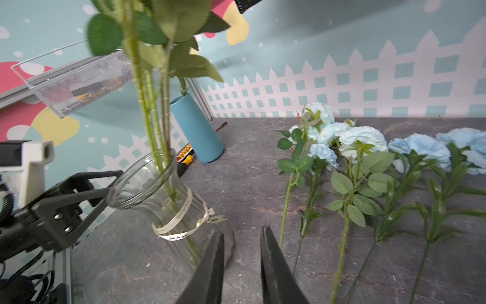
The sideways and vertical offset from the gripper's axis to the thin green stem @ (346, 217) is 173 millimeters to the right and 131 millimeters down.
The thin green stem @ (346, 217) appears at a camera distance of 275 millimeters.
